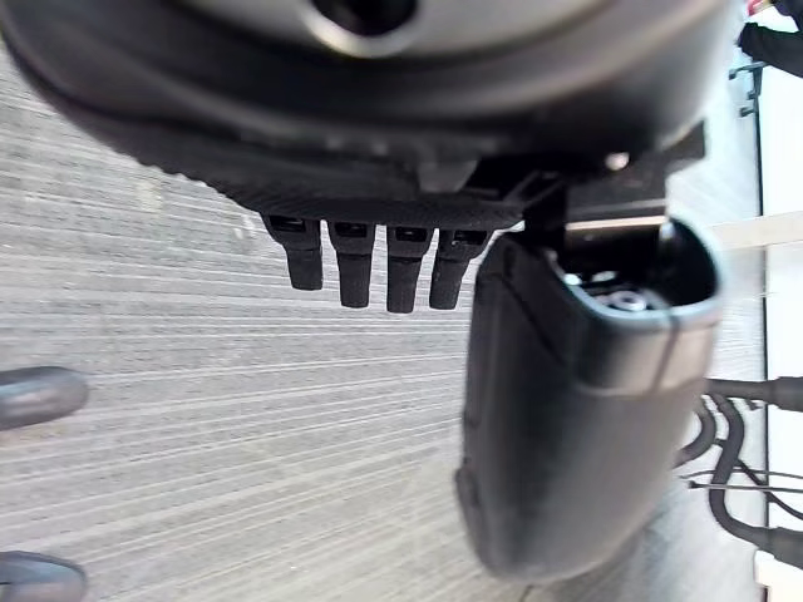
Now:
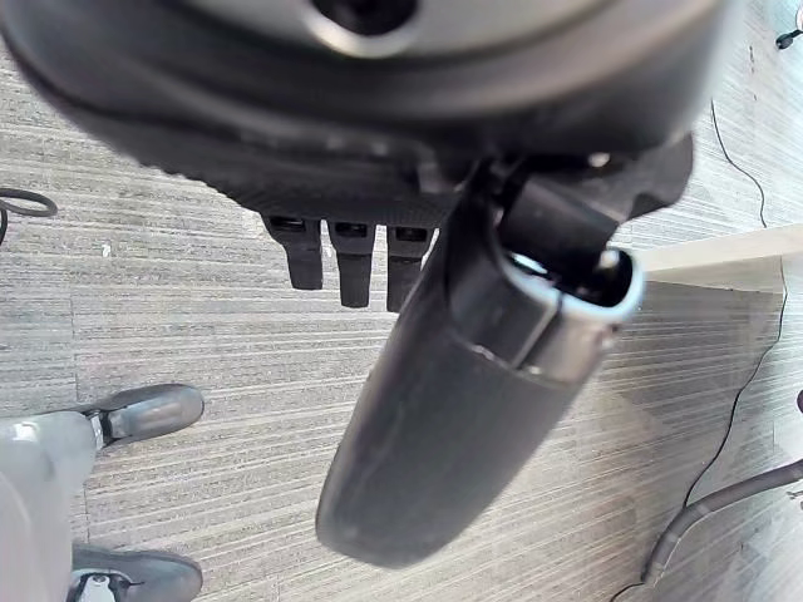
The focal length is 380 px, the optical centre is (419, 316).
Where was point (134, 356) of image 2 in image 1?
[4, 334]
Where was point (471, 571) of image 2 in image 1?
[391, 560]
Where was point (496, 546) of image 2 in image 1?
[417, 537]
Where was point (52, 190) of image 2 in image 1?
out of view
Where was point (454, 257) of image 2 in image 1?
on the gripper
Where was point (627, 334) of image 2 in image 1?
hidden
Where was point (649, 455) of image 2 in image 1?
hidden
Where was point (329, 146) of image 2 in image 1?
on the gripper
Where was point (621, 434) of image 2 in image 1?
hidden
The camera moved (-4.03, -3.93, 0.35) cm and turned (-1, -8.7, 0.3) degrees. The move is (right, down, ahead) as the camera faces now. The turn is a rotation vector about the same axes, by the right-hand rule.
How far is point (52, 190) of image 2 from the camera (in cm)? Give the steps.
In image 1: out of view, so can't triangulate
Estimated depth ≈ 52.1 cm
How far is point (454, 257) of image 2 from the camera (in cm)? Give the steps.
In image 1: it moves with the camera, so can't triangulate
Estimated depth ≈ 5.8 cm
